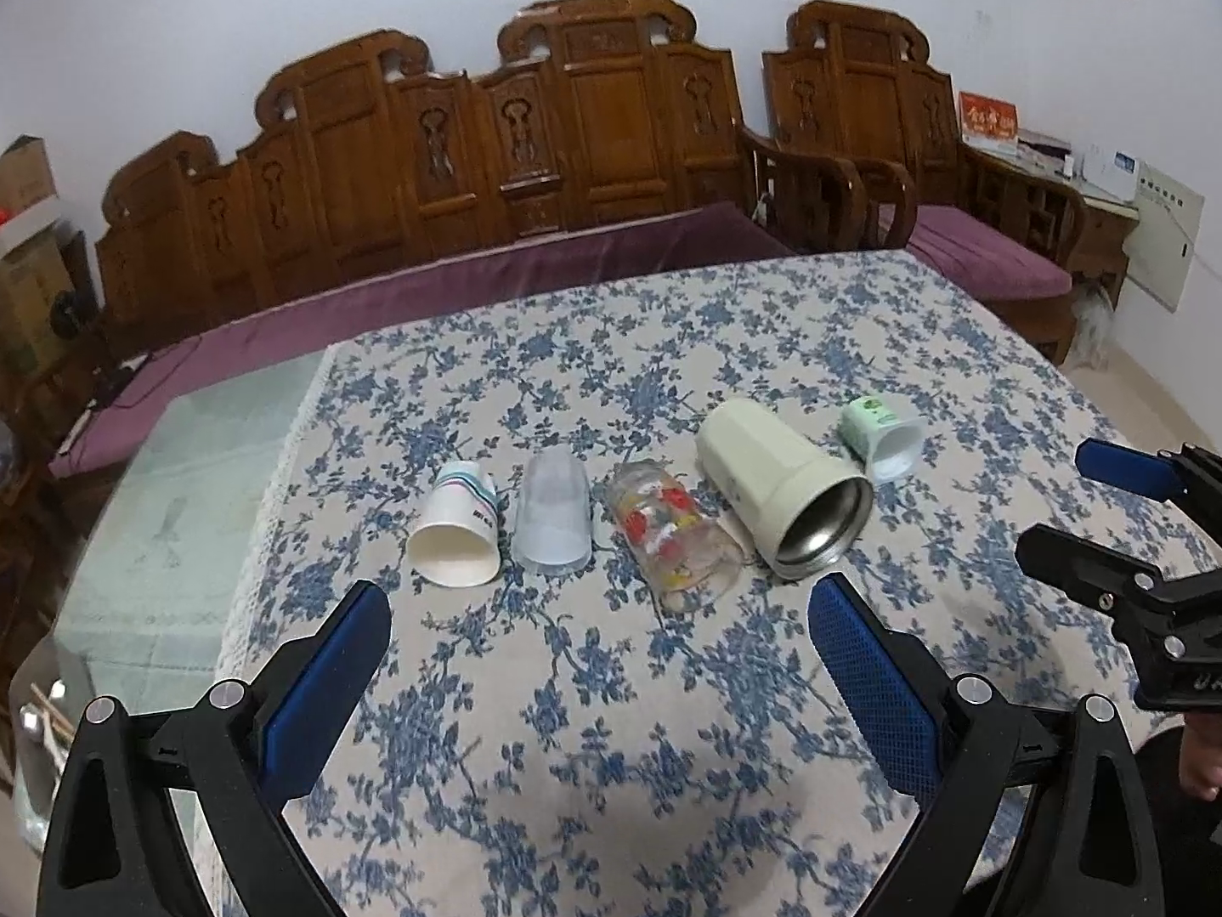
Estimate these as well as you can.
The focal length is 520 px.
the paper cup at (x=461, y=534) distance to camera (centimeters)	35.6
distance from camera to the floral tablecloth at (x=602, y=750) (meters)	0.281
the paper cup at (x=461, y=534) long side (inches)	3.9
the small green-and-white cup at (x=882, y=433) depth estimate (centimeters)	38.0
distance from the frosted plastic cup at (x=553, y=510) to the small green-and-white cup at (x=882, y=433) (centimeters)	27.4
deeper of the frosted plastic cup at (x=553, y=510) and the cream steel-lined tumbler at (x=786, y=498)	frosted plastic cup
